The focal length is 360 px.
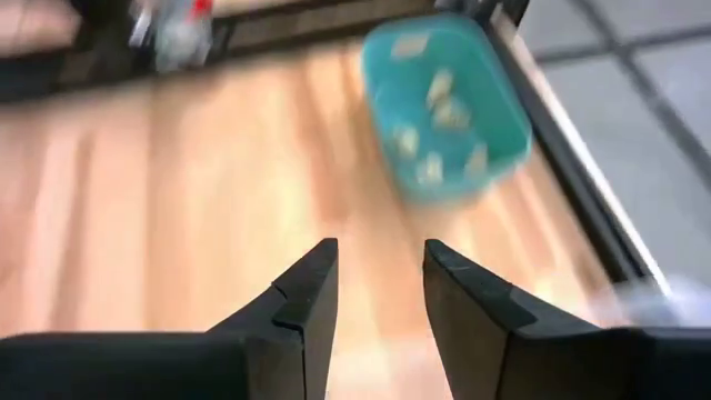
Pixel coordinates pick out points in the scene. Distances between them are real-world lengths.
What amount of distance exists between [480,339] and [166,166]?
336 mm

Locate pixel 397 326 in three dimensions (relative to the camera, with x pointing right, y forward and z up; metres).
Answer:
(0.034, 0.269, -0.095)

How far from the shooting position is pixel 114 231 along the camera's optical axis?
308mm

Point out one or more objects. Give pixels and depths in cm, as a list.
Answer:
- teal bin (444, 106): 33.5 cm

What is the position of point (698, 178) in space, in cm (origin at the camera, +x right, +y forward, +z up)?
(122.9, 126.8, 7.0)

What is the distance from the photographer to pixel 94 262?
0.297 metres

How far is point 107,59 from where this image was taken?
354mm

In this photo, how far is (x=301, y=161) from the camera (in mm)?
333

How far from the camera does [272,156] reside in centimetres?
33.6

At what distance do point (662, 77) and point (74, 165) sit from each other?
6.488ft

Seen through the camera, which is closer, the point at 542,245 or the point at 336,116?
the point at 542,245

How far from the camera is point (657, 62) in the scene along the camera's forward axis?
151.6 centimetres

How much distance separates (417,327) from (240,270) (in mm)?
145

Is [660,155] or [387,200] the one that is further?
[660,155]

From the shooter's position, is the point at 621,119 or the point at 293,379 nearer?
the point at 293,379

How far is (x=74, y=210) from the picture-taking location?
1.043 feet

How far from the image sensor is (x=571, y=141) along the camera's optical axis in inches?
12.58

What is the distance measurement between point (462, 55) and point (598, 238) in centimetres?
19.3
